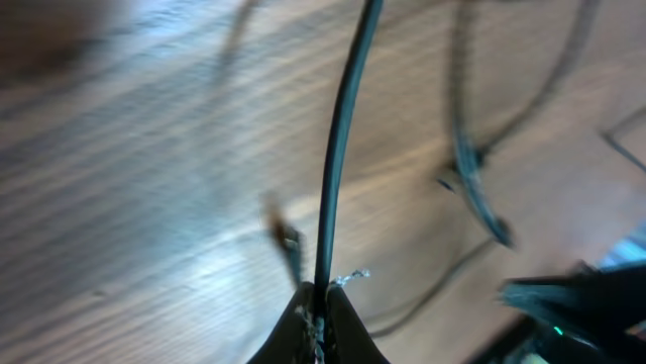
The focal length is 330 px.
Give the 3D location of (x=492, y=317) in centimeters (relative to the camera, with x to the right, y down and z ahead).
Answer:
(21.3, 17.1, 41.3)

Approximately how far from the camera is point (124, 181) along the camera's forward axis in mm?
116

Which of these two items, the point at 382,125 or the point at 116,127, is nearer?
the point at 116,127

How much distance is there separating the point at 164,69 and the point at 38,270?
0.083m

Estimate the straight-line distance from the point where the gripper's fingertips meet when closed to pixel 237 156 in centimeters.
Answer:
6.9

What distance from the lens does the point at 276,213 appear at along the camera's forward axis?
15.8 cm

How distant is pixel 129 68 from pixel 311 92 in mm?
67

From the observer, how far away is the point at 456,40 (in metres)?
0.171

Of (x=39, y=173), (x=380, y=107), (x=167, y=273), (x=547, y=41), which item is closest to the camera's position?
(x=39, y=173)

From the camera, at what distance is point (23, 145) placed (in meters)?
0.096

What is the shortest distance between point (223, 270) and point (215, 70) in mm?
91

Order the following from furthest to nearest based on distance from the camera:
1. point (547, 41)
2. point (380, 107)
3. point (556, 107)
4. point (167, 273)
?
1. point (556, 107)
2. point (547, 41)
3. point (380, 107)
4. point (167, 273)

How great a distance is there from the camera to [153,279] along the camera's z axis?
5.46 inches

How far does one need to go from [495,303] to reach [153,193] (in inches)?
16.19

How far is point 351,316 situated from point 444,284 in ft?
0.835

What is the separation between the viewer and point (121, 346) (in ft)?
0.475

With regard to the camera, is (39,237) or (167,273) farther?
(167,273)

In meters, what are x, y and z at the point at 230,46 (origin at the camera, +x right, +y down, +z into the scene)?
(-0.033, -0.048, 0.115)

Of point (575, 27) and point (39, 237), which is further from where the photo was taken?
point (575, 27)

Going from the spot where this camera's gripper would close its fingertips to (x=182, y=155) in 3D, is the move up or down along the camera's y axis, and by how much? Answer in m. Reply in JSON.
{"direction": "up", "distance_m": 0.044}

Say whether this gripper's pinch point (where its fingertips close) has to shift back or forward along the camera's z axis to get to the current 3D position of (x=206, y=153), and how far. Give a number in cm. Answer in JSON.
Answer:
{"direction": "forward", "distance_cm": 3.2}

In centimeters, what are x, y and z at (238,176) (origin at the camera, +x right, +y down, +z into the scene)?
(-3.6, -0.3, 13.9)

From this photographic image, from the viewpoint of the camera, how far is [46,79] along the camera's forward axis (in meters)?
0.093

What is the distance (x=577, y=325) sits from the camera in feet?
0.629

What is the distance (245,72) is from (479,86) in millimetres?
146

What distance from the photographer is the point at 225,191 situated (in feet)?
0.454

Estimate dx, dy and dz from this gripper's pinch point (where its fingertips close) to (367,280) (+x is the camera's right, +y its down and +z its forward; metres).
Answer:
(0.031, 0.033, 0.130)
